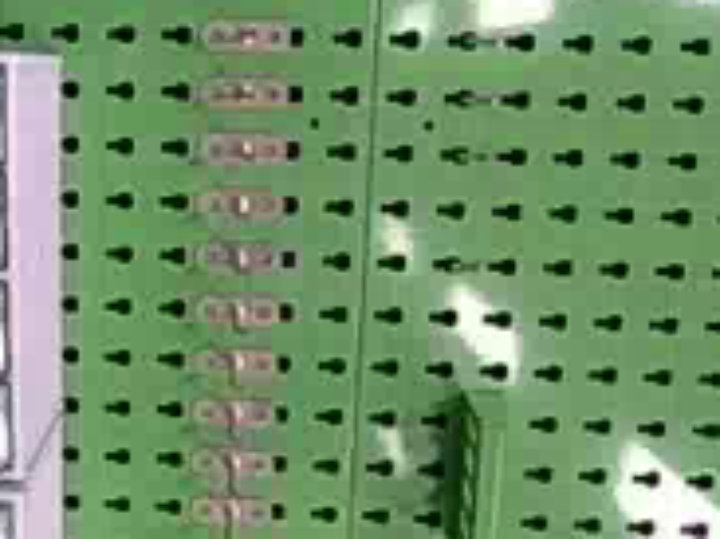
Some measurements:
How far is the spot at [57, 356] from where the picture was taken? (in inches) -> From the lens, the spot at [57, 356] is about 29.5 inches away.
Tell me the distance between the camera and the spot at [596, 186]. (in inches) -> In this image, the depth of the spot at [596, 186] is roughly 31.5 inches.
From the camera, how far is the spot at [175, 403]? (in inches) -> The spot at [175, 403] sits 31.8 inches from the camera.
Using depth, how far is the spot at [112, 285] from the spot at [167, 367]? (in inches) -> The spot at [112, 285] and the spot at [167, 367] sit about 3.7 inches from each other.
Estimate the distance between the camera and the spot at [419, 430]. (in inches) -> The spot at [419, 430] sits 32.9 inches from the camera.
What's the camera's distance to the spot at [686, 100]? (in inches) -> From the viewpoint of this photo, the spot at [686, 100] is 32.0 inches away.
